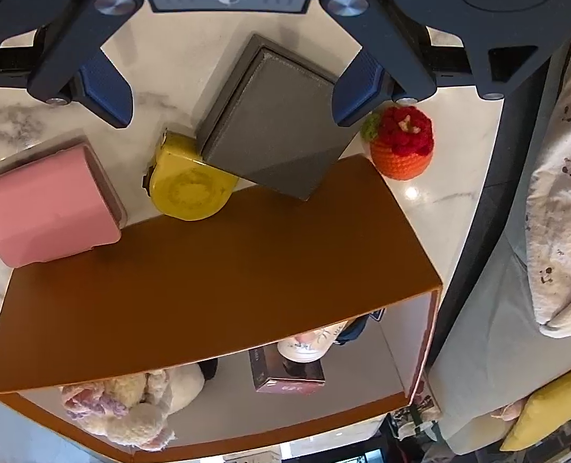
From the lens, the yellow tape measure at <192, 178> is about 22.2 cm away.
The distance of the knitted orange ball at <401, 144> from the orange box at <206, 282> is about 13.3 cm.
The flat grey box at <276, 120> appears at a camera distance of 19.4 cm.
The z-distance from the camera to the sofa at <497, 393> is 99.0 cm.
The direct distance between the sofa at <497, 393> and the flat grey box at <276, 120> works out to 116.0 cm.
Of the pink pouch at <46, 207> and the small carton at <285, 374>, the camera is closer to the pink pouch.
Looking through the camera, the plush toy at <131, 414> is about 20.5 cm away.
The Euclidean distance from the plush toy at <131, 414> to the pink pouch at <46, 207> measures 13.6 cm.
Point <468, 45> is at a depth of 6.9 cm.
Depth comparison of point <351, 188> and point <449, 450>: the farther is point <449, 450>.
